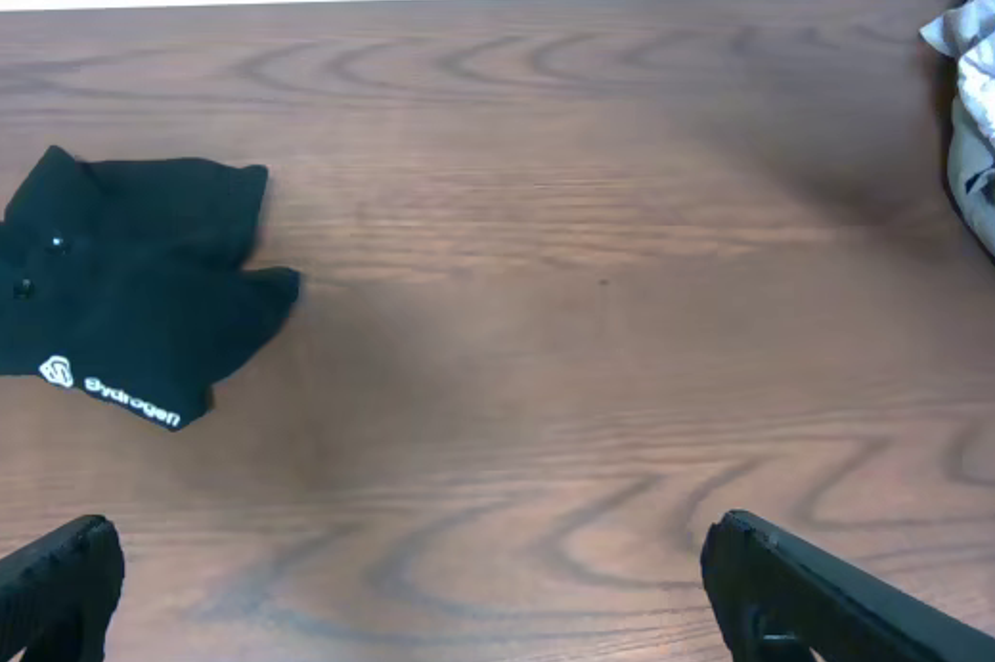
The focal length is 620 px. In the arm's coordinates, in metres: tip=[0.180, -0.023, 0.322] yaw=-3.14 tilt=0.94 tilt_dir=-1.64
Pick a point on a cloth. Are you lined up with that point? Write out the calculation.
Cloth: pixel (98, 297)
Where the gripper would land if lowered straight down: (359, 624)
Gap right in the image ≈ -0.184 m
Gap up in the image ≈ 0.190 m
Image right, in the arm's axes = (cos(yaw), sin(yaw)) = (cos(-3.14), sin(-3.14)) = (-1.000, -0.002)
Image up, in the arm's axes = (-sin(yaw), cos(yaw)) = (0.002, -1.000)
Move = gap right × image right + gap up × image up = -0.184 × (-1.000, -0.002) + 0.190 × (0.002, -1.000) = (0.184, -0.190) m
New position = tip + move = (0.180, -0.023) + (0.184, -0.190) = (0.364, -0.213) m
Distance to move = √(0.184² + (-0.190)²) = 0.264 m
Lined up (within 0.02 m)? 0.264 ≥ 0.02, so no
